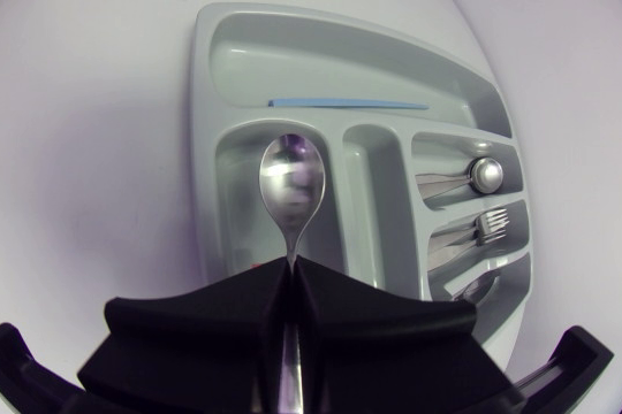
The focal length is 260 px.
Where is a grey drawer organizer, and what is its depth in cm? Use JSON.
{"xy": [275, 51], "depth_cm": 17.0}
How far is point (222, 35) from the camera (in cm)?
14.4
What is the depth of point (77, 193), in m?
0.111
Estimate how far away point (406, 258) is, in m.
0.148
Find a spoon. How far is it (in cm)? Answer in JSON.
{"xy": [290, 168], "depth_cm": 11.1}
